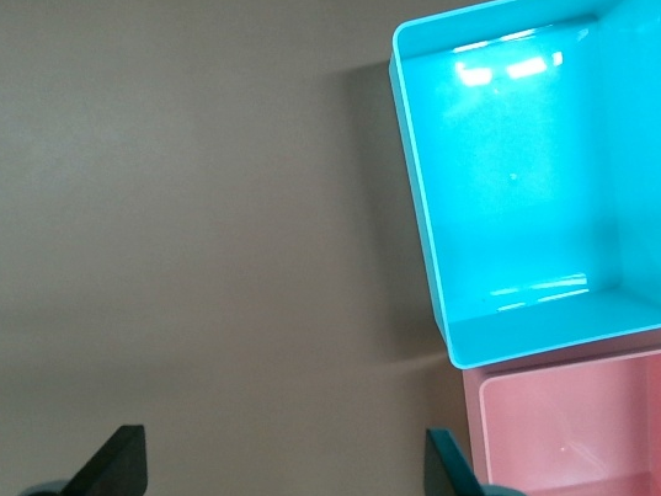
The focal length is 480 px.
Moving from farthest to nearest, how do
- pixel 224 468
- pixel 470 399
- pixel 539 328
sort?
pixel 224 468
pixel 470 399
pixel 539 328

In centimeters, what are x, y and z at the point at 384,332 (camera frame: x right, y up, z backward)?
(6.3, -9.9, -55.3)

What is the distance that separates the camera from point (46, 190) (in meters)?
0.516

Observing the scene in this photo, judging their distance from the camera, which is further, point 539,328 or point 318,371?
point 318,371

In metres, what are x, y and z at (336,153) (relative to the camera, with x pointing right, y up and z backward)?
(0.006, 0.102, -0.517)

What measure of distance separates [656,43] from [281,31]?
34.8 cm

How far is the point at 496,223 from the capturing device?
0.538m

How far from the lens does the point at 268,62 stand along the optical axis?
500 millimetres

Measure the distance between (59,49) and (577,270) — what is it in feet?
2.011

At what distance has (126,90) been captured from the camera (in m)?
0.501

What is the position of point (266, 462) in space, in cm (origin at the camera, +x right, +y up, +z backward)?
(-7.9, -26.6, -57.7)

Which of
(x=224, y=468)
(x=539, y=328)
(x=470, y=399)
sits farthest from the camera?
(x=224, y=468)

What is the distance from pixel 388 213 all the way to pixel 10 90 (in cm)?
42.3

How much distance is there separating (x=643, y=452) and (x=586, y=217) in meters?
0.312

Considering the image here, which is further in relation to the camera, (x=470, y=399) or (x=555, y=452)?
(x=555, y=452)

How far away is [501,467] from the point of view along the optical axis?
0.587 m

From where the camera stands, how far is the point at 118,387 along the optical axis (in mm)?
556

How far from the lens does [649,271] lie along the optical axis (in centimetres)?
49.8

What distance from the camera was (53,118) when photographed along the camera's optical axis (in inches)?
19.85

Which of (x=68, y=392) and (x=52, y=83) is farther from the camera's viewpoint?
(x=68, y=392)

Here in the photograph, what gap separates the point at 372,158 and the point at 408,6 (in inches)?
6.11

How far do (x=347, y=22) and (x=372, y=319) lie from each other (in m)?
0.320

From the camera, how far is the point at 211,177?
0.518 meters
